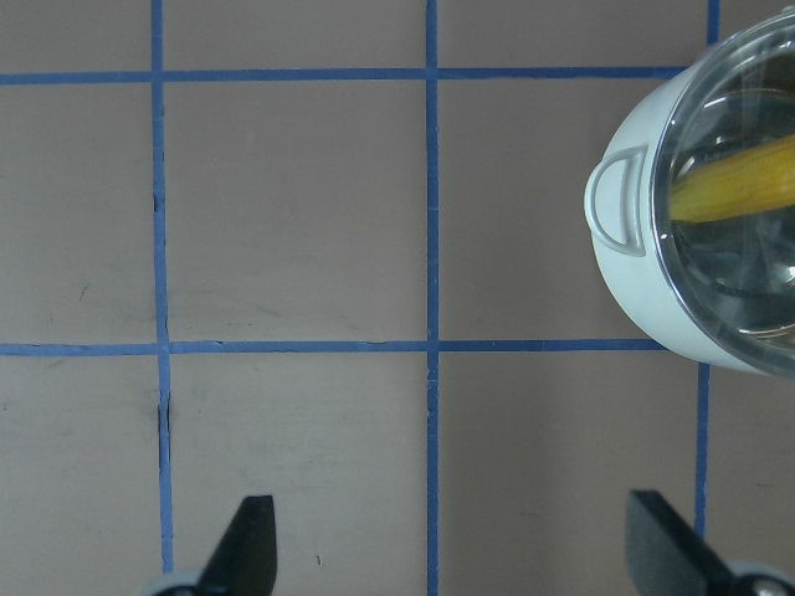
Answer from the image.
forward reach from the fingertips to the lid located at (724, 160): 28.0 centimeters.
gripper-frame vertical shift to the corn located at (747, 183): Up: 11.5 centimeters.
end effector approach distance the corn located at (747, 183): 26.6 centimeters.
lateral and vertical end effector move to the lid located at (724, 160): Right: 22.8 centimeters and up: 13.2 centimeters.
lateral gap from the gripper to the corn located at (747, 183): Right: 23.8 centimeters.
